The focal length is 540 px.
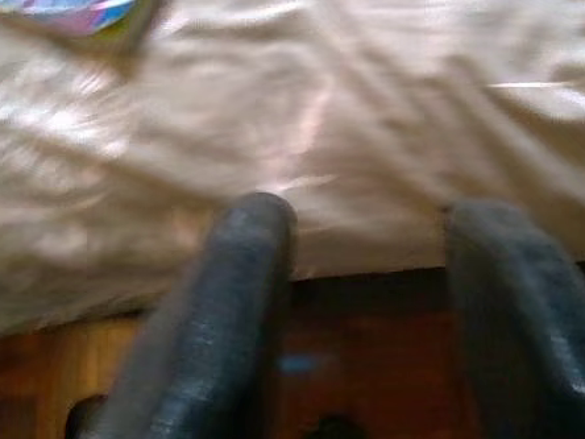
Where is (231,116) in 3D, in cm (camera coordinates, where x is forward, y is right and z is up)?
(27.3, -3.1, 5.3)

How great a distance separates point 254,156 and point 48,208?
109 mm

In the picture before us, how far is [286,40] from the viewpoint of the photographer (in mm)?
276

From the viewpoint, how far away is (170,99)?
274 mm

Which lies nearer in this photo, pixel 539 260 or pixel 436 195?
pixel 539 260

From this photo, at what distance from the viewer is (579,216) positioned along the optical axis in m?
0.290

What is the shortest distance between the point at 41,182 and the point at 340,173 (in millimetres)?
152

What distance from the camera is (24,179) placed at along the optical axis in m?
0.279

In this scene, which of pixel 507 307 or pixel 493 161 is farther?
pixel 493 161

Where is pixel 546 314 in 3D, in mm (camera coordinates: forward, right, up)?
(62, 30, -11)

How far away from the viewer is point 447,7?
10.72 inches

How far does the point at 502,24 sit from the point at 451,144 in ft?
0.234

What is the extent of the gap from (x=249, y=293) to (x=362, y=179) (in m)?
0.220

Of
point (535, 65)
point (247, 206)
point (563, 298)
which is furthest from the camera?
point (535, 65)

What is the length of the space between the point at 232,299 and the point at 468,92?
0.236 metres

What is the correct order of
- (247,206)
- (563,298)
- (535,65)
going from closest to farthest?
(563,298)
(247,206)
(535,65)

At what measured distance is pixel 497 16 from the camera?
270 millimetres

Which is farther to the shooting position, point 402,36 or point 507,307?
point 402,36

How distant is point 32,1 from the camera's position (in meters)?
0.275

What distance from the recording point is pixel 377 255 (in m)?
0.304

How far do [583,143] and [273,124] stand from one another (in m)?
0.165

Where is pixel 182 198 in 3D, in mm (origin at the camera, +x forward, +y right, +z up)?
(279, -56, 11)

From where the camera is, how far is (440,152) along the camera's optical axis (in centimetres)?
27.4
